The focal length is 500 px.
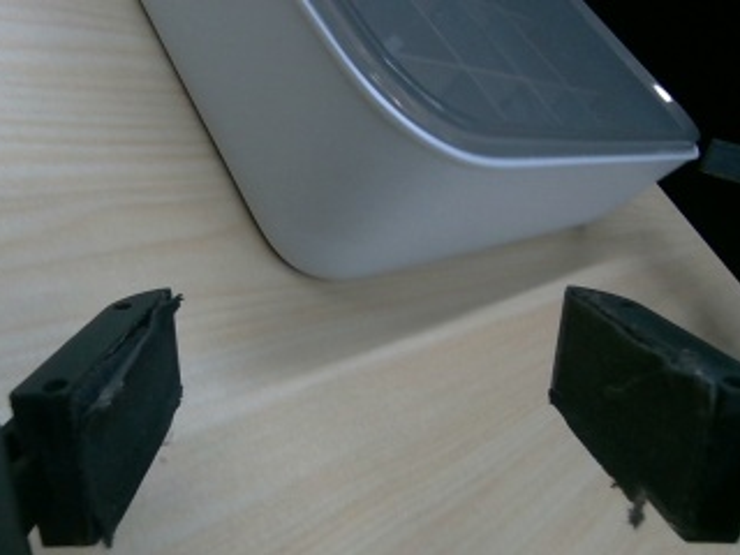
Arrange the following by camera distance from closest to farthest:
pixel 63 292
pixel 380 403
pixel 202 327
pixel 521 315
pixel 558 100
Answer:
1. pixel 63 292
2. pixel 202 327
3. pixel 380 403
4. pixel 521 315
5. pixel 558 100

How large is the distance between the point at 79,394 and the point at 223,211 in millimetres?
139

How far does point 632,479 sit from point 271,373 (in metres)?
0.112

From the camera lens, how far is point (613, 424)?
84 mm

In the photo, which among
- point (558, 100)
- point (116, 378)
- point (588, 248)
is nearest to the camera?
point (116, 378)

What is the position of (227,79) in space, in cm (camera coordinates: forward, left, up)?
(18.6, 5.4, 7.5)

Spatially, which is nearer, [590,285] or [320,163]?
[320,163]

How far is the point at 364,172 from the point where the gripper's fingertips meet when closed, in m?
0.055

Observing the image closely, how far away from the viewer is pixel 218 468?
0.138m

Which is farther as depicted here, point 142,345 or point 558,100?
point 558,100

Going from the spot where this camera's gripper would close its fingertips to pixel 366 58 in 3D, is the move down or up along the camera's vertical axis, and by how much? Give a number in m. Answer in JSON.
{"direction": "up", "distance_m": 0.068}

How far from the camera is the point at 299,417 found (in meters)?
0.162

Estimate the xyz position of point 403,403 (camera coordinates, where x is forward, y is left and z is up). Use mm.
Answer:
(192, -12, -48)

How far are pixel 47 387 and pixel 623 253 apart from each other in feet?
1.402

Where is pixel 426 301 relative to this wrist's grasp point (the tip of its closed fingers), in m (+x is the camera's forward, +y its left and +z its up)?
(0.120, -0.025, -0.004)

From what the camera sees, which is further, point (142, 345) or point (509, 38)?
point (509, 38)

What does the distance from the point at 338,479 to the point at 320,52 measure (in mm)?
130

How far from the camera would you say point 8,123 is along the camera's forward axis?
157mm

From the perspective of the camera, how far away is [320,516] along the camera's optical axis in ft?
0.485

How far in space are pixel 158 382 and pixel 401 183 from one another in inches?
3.76

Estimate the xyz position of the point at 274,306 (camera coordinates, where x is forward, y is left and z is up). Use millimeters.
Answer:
(180, 35, -11)

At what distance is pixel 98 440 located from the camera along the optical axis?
2.52 inches

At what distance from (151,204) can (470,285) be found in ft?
0.522

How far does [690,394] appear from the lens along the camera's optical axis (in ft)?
0.228

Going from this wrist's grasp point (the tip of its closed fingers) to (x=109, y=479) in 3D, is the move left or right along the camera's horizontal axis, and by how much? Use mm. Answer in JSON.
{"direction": "left", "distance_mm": 36}

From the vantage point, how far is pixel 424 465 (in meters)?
0.181

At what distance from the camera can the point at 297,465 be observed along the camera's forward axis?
0.152 metres
